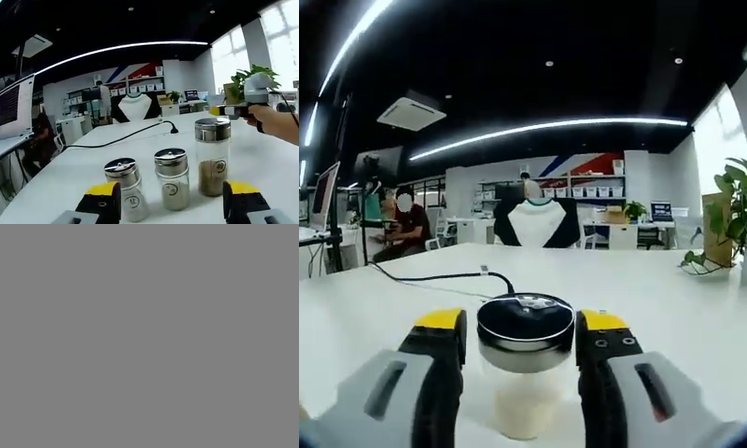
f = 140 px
What is the depth value of the white table at (284,163) in feet? 0.6 ft
Which is farther from the spot the photo was taken from, the spot at pixel (79,103) or the spot at pixel (217,123)? The spot at pixel (79,103)
I want to know how far the spot at pixel (69,127) is from the camera. Answer in feet. 9.6 ft
I want the one farther from the camera, the spot at pixel (190,45) or the spot at pixel (105,70). The spot at pixel (105,70)
How much distance lies between the spot at pixel (217,123) and the white table at (284,163), point to point in feet? 0.7 ft
